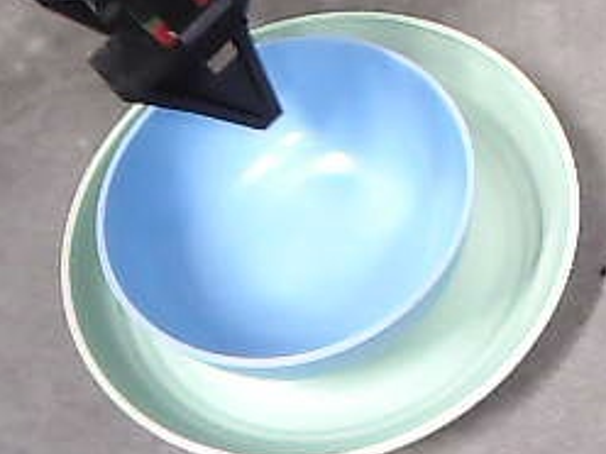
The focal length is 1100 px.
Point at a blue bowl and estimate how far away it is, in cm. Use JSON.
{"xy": [277, 247], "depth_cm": 44.0}
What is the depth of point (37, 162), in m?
0.487
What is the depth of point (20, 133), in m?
0.496
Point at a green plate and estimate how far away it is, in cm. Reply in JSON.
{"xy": [419, 377], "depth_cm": 40.5}
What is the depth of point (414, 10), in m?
0.490
